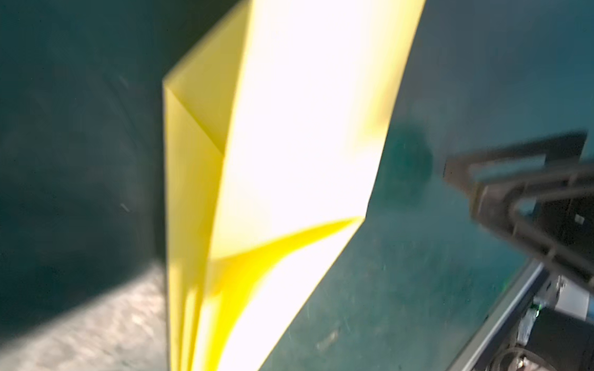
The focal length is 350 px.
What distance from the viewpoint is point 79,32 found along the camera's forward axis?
110 mm

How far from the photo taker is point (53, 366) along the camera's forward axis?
118mm

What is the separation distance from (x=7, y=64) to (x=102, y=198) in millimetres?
40

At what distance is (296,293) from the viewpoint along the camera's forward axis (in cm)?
16.9

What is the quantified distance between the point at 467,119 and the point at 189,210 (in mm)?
205

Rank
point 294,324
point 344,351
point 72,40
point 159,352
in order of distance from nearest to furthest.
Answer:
point 72,40 < point 159,352 < point 294,324 < point 344,351

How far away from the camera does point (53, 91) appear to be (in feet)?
0.356

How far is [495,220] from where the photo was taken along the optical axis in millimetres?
126

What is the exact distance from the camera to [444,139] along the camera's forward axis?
23.0cm

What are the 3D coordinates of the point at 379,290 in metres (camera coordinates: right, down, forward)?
(0.051, 0.061, 0.211)

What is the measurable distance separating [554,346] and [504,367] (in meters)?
0.053

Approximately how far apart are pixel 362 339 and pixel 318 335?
4.0cm

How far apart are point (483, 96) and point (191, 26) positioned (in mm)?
217

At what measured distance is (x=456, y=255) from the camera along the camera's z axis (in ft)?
0.867

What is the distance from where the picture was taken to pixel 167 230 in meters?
0.131

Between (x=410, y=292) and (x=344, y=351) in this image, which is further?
(x=410, y=292)

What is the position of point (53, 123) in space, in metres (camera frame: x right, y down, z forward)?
(-0.069, -0.016, 0.109)

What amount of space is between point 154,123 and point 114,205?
2.8cm

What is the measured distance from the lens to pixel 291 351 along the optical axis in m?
0.175

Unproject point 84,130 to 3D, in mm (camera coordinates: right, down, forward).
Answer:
(-63, -15, 114)

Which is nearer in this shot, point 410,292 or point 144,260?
point 144,260

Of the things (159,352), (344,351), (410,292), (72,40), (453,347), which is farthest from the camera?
(453,347)

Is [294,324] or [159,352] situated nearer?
[159,352]
